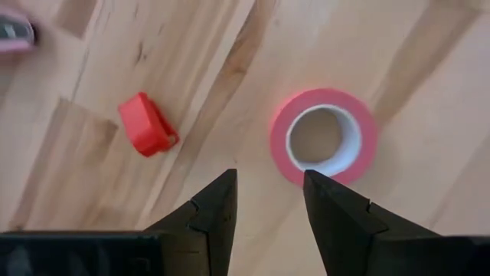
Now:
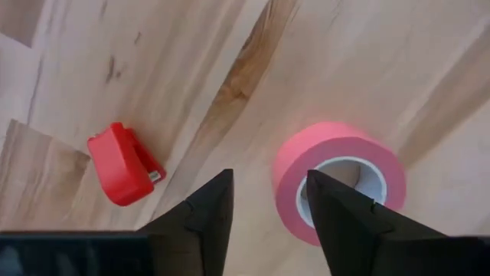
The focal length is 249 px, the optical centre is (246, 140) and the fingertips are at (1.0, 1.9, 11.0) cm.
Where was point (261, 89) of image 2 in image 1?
[255, 65]
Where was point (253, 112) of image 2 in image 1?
[250, 82]
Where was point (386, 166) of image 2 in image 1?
[357, 112]
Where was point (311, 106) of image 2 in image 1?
[297, 77]
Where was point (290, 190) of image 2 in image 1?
[280, 137]
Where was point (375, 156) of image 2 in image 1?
[348, 104]
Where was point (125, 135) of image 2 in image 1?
[149, 103]
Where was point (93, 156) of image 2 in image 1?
[122, 118]
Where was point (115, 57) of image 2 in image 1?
[143, 44]
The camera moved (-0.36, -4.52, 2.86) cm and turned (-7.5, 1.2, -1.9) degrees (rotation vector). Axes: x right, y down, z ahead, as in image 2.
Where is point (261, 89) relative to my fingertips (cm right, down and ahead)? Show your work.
In image 1: (255, 65)
Lens distortion: small
Corrected for the turn = (255, 65) rotated by (7.5, -1.2, 1.9) degrees = (253, 28)
Shift in y = 28 - 89 = -61 px
Pixels from centre = 28 - 140 = -112 px
Depth = (focal length * move down - pixels from centre * move ahead) / shift = (249 * (-4.52) - (-112) * 2.86) / (-61) = (-1125.48 - (-320.32)) / (-61) = -805.16 / (-61) = 13.2 cm
Right of the camera = (x - centre x) * depth / focal length = (261 - 246) * 13.2 / 249 = 0.8 cm
Down from the camera = (y - centre y) * depth / focal length = (89 - 140) * 13.2 / 249 = -2.7 cm
From the fingertips = (right, down, depth) - fingertips = (0.8, -2.7, 13.2) - (1.0, 1.9, 11.0) = (-0.2, -4.6, 2.2) cm
Is that point where the fingertips would close? no
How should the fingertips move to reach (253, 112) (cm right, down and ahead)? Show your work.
In image 1: (250, 82)
Lens distortion: small
Corrected for the turn = (250, 82) rotated by (7.5, -1.2, 1.9) degrees = (247, 46)
Shift in y = 46 - 112 = -66 px
Pixels from centre = 46 - 140 = -94 px
Depth = (focal length * move down - pixels from centre * move ahead) / shift = (249 * (-4.52) - (-94) * 2.86) / (-66) = (-1125.48 - (-268.84)) / (-66) = -856.64 / (-66) = 13.0 cm
Right of the camera = (x - centre x) * depth / focal length = (253 - 246) * 13.0 / 249 = 0.4 cm
Down from the camera = (y - centre y) * depth / focal length = (112 - 140) * 13.0 / 249 = -1.5 cm
From the fingertips = (right, down, depth) - fingertips = (0.4, -1.5, 13.0) - (1.0, 1.9, 11.0) = (-0.6, -3.4, 2.0) cm
Is that point where the fingertips would close? no
